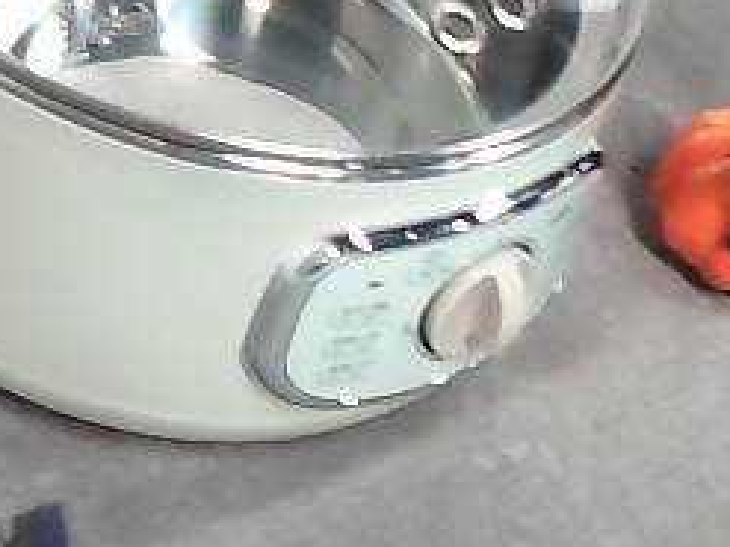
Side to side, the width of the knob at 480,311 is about 3.8 cm.
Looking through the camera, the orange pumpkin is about 51.5 cm away.
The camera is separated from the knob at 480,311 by 38.2 cm.
